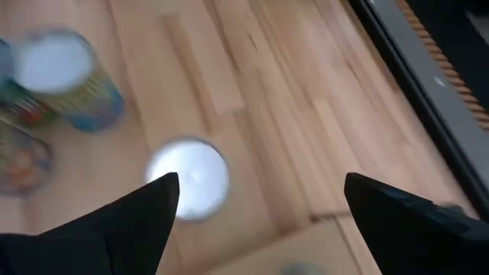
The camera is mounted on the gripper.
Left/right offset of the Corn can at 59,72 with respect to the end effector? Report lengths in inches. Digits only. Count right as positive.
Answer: -6.8
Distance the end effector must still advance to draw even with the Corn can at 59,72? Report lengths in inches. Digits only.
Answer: 5.0
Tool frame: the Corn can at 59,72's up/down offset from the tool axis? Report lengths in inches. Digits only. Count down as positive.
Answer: -1.4
